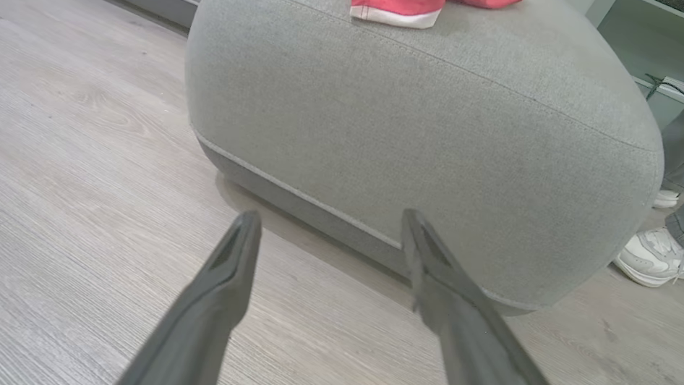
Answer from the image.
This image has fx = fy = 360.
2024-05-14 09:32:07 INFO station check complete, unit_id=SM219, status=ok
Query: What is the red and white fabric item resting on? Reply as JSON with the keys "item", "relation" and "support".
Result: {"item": "red and white fabric", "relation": "on", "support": "grey upholstered seat"}
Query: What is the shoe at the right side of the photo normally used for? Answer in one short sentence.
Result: It is worn on the foot to protect it while walking.
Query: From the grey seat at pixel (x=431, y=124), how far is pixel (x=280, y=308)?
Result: About 320 mm
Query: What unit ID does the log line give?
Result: SM219
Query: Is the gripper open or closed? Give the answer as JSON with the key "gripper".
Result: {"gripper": "open"}
